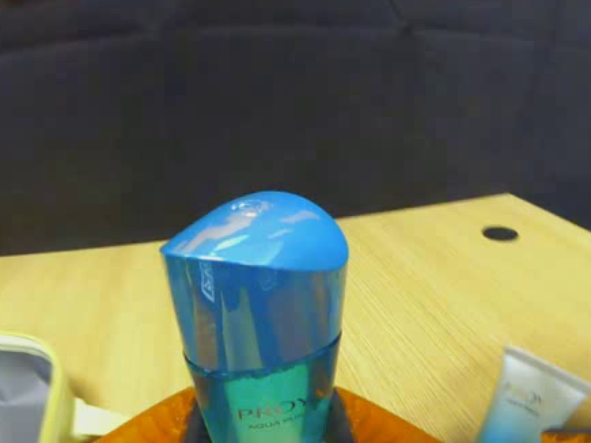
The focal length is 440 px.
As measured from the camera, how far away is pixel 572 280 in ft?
1.46

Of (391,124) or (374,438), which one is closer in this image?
(374,438)

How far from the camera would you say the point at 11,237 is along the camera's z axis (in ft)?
1.81

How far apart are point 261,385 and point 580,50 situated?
0.80 meters

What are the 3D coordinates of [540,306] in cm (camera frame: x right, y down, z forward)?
(26.1, 10.5, 40.4)

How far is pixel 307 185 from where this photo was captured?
2.023 ft

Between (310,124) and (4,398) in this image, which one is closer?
(4,398)

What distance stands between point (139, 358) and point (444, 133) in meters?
0.53

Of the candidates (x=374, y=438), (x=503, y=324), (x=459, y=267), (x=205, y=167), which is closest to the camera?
(x=374, y=438)

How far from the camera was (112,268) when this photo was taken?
1.750ft

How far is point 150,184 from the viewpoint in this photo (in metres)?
0.56

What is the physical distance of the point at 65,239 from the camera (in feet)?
1.88

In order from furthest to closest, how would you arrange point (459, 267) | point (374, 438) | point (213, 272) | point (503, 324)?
point (459, 267)
point (503, 324)
point (374, 438)
point (213, 272)

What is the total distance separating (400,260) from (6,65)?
22.32 inches

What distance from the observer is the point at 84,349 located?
0.37 metres

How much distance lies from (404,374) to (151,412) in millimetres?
258

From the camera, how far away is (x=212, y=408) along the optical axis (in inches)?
4.19

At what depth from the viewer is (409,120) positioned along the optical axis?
1.949 ft

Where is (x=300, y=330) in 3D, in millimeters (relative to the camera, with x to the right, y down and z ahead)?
(1, 28, 94)

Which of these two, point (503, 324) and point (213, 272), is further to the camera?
point (503, 324)

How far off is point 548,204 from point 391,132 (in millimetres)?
389

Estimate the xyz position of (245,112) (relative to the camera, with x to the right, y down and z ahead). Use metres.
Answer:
(-0.064, -0.160, 0.540)

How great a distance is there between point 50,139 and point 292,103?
0.33 meters
